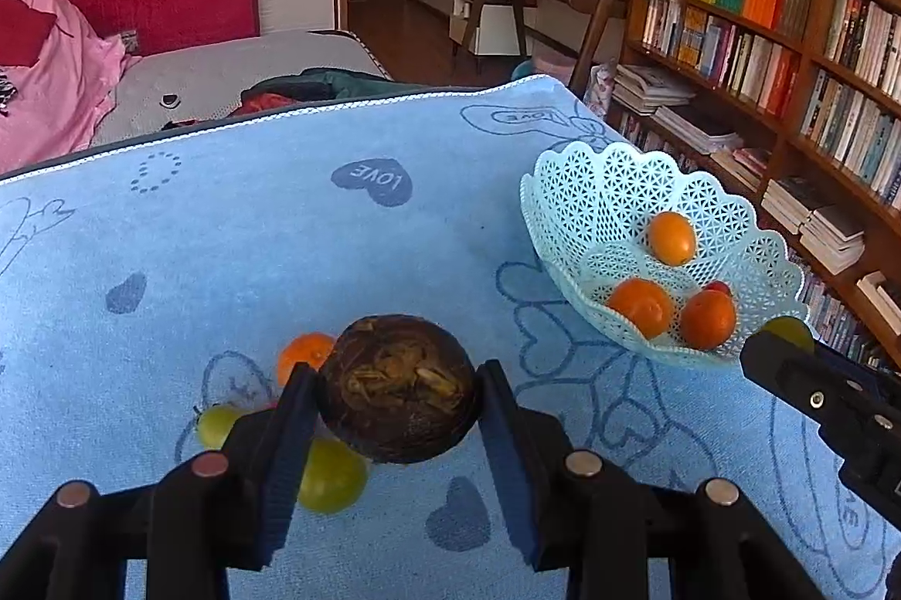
From the viewpoint of someone looking out from the camera, is the basket at [588, 207] on their right or left? Return JSON. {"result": "right"}
If every pixel's x were replaced by width minus x, which side would the blue cloth at [47, 329] land on, right or left? Return JSON. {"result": "right"}
